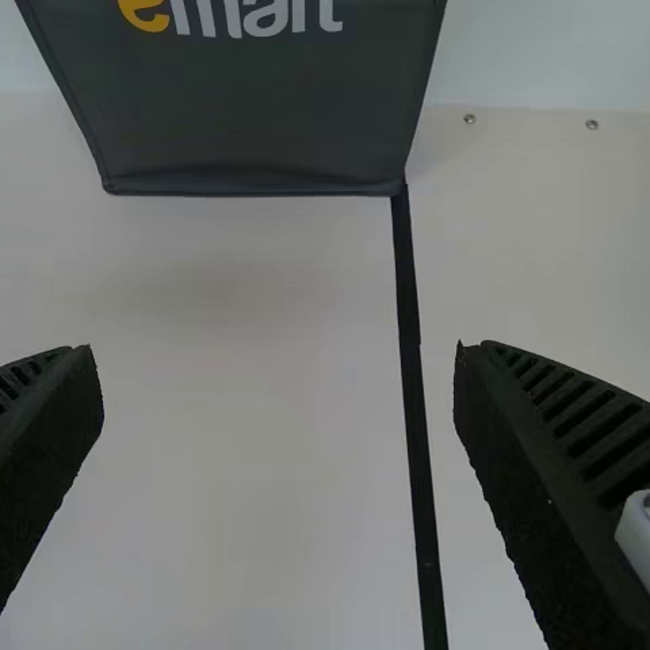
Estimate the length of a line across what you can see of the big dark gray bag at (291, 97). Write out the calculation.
Physical span ≈ 28.4 cm
Opposite edges: (67, 97), (421, 97)
Apparent span = 421 − 67 = 354 px
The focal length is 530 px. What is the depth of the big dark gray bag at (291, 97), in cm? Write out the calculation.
Depth = focal length × physical span ÷ apparent span = 530 × 28.4 ÷ 354 = 42.5 cm
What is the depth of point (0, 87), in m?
0.571
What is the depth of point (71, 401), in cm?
10.1
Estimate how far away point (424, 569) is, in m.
0.395
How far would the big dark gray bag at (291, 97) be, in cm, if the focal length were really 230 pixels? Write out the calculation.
Depth = focal length × physical span ÷ apparent span = 230 × 28.4 ÷ 354 = 18.5 cm
